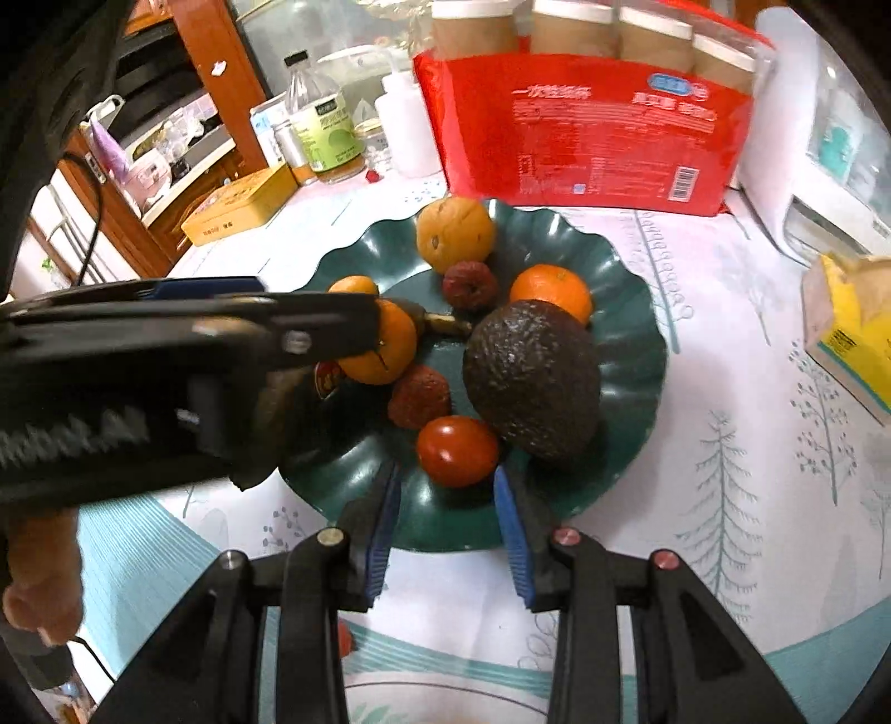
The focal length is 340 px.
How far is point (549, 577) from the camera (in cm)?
6.8
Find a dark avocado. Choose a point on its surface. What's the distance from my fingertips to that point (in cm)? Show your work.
Where the fingertips would meet: at (449, 476), depth ~ 12.9 cm
Dark avocado: at (530, 358), depth ~ 12.4 cm
Ahead = object depth - fingertip depth = 12.4 - 12.9 = -0.5 cm
Right of the fingertips ~ 3.0 cm
Down from the fingertips ~ -4.6 cm
Straight-line distance = sqrt(ahead**2 + right**2 + down**2) = sqrt((-0.5)**2 + 3.0**2 + (-4.6)**2) = 5.5 cm
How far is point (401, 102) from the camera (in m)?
0.255
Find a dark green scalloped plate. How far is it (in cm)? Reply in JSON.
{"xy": [437, 519], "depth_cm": 14.0}
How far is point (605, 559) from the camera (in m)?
0.067
